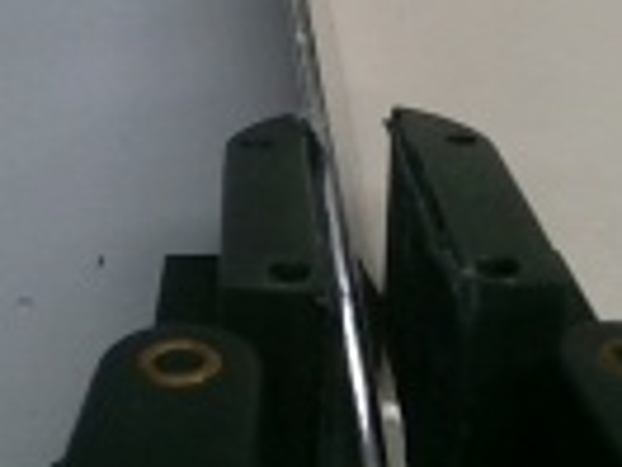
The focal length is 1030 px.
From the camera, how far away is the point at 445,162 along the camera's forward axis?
8.7cm

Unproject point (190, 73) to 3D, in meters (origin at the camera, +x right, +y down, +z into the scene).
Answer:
(-0.015, -0.020, 0.123)

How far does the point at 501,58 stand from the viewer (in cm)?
12.9

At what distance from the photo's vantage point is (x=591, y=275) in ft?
0.349

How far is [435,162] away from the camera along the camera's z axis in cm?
8.7

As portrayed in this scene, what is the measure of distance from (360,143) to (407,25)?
28 millimetres

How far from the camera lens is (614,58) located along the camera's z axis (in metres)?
0.132

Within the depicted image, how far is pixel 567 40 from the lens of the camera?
13.1cm

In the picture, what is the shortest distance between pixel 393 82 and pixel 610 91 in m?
0.029

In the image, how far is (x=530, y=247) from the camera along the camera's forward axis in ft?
0.250

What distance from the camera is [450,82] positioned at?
125mm

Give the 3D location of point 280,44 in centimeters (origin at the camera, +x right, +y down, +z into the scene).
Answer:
(-0.4, -2.3, 12.6)

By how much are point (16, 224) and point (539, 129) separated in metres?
0.061

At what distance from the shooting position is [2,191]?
0.114m

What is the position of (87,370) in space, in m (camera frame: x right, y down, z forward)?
(-0.024, 0.014, 0.108)

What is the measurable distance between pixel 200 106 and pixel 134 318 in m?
0.027
